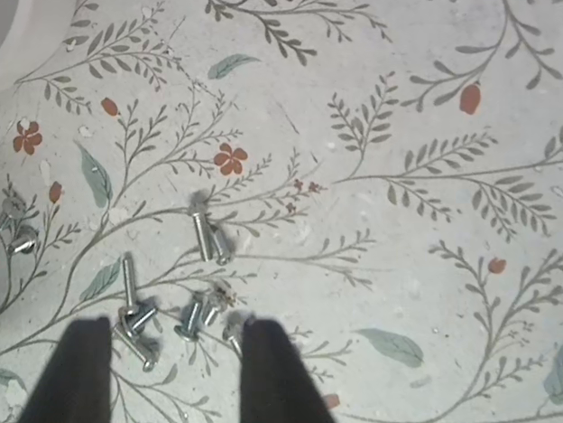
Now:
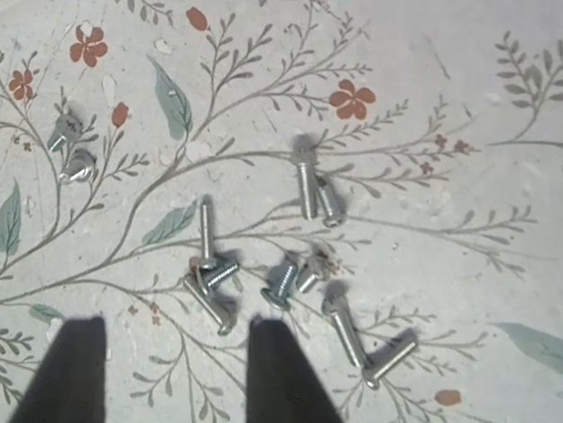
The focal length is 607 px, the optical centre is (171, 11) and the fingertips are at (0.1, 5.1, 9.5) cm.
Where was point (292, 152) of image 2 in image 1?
[189, 207]
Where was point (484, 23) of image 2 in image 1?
[318, 88]
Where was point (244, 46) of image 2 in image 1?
[146, 124]
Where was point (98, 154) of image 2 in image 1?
[40, 227]
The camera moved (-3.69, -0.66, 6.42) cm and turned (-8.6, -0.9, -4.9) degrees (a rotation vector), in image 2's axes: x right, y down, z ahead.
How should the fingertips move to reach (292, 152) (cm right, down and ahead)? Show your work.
Same point in image 1: (189, 207)
Lens distortion: small
Without the rotation = (189, 207) rotated by (8.6, 0.9, 4.9) degrees = (185, 112)
Parallax in x = 185 - 292 = -107 px
Pixels from centre = 185 - 171 = 14 px
Depth = (focal length * move right - pixels from centre * move ahead) / parallax = (607 * (-3.69) - 14 * 6.42) / (-107) = (-2239.83 - 89.88) / (-107) = -2329.71 / (-107) = 21.8 cm
Right of the camera ≈ 4.3 cm
Down from the camera ≈ 4.7 cm
Offset = (right, down, depth) - fingertips = (4.3, 4.7, 21.8) - (0.1, 5.1, 9.5) = (4.2, -0.4, 12.3) cm
Between the fingers? no
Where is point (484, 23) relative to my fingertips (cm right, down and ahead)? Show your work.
Same point in image 1: (318, 88)
Lens distortion: small
Without the rotation = (318, 88) rotated by (8.6, 0.9, 4.9) degrees = (324, 9)
Parallax in x = 324 - 484 = -160 px
Pixels from centre = 324 - 171 = 153 px
Depth = (focal length * move right - pixels from centre * move ahead) / parallax = (607 * (-3.69) - 153 * 6.42) / (-160) = (-2239.83 - 982.26) / (-160) = -3222.09 / (-160) = 20.1 cm
Right of the camera = (x - centre x) * depth / focal length = (484 - 171) * 20.1 / 607 = 10.4 cm
Down from the camera = (y - centre y) * depth / focal length = (23 - 11) * 20.1 / 607 = 0.4 cm
Offset = (right, down, depth) - fingertips = (10.4, 0.4, 20.1) - (0.1, 5.1, 9.5) = (10.3, -4.7, 10.6) cm
Between the fingers? no
